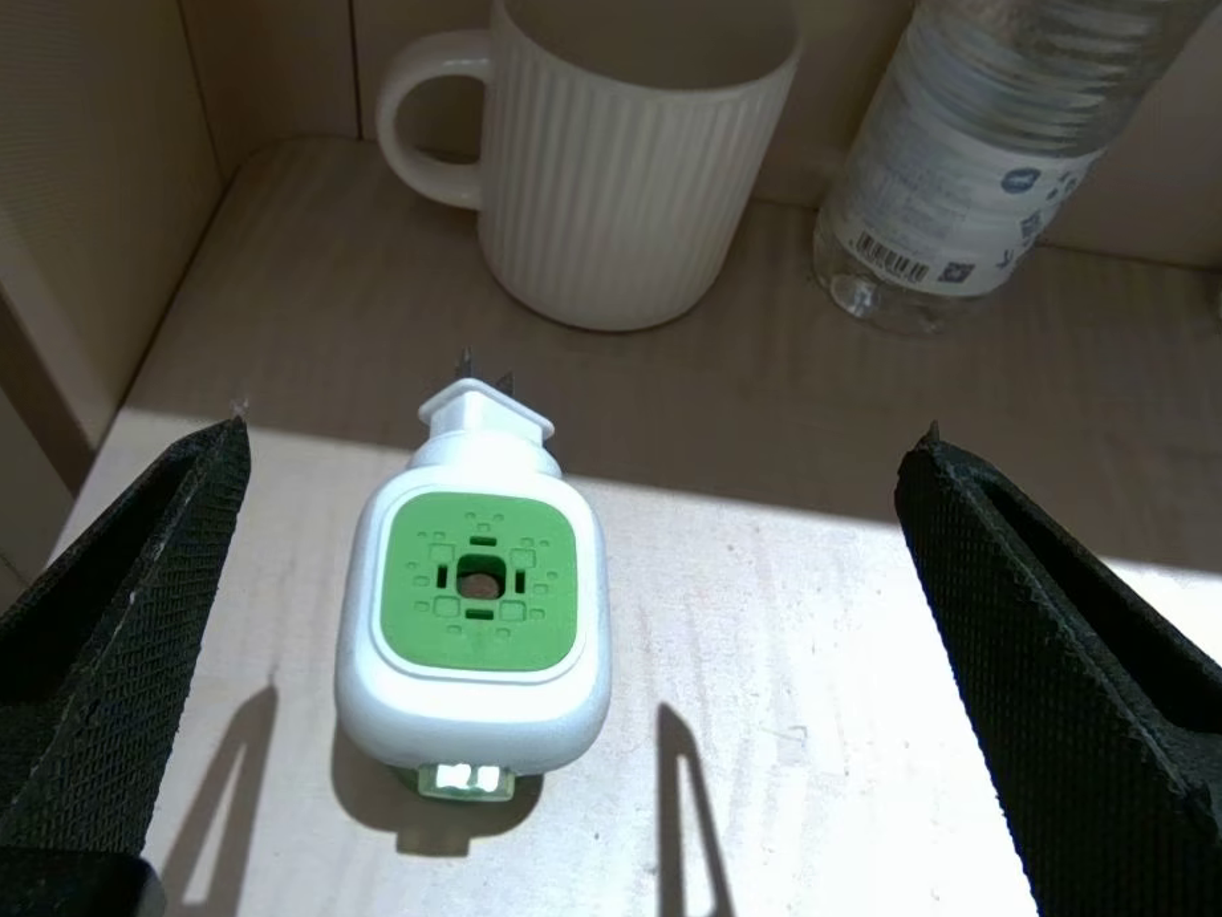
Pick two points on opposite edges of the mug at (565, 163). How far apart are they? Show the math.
Actual size ≈ 11.8 cm
Edge pixels: (386, 163), (762, 163)
Size in the image = 762 - 386 = 376 px
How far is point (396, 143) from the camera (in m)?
0.28
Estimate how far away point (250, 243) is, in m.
0.32
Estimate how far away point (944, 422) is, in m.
0.30
